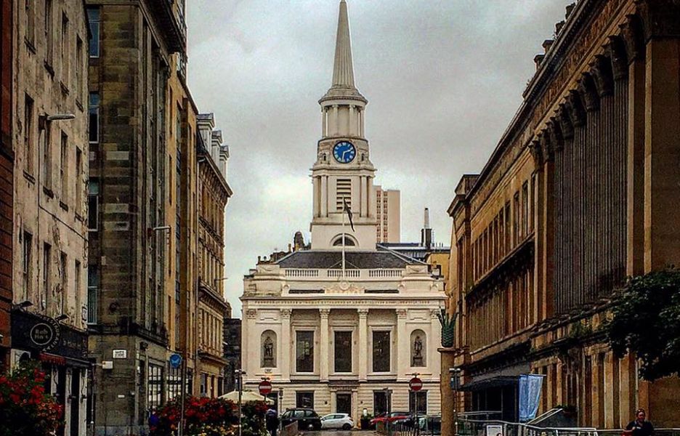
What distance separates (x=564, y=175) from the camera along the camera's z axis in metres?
58.6

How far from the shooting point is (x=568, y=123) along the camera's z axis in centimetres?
5744

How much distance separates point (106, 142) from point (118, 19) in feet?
14.4

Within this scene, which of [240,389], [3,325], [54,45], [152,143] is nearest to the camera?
[3,325]

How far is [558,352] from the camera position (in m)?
56.5

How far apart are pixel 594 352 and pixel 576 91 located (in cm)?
930

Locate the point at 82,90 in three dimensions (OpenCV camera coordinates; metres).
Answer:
(-7.07, -3.50, 44.44)

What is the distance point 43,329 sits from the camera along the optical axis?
33938 millimetres

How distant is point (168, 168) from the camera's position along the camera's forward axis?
236ft

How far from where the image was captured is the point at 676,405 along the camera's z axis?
130 feet

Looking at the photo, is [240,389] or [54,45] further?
[240,389]

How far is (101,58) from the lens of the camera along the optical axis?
5750 cm

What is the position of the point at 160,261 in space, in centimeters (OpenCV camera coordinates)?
(-741, 178, 6669)

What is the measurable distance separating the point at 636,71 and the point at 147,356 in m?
25.5

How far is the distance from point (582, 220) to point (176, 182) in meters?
28.4

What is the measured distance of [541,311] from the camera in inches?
2520

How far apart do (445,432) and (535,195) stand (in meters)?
11.4

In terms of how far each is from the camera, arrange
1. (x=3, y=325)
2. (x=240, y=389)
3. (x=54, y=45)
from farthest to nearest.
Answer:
(x=240, y=389) > (x=54, y=45) > (x=3, y=325)

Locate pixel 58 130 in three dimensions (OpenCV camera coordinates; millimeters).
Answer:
(-7065, -2197, 40625)

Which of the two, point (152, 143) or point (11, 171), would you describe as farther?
point (152, 143)

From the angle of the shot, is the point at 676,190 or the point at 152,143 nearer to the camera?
the point at 676,190

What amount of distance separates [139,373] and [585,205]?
1766cm

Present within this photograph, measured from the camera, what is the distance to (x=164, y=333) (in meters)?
67.9
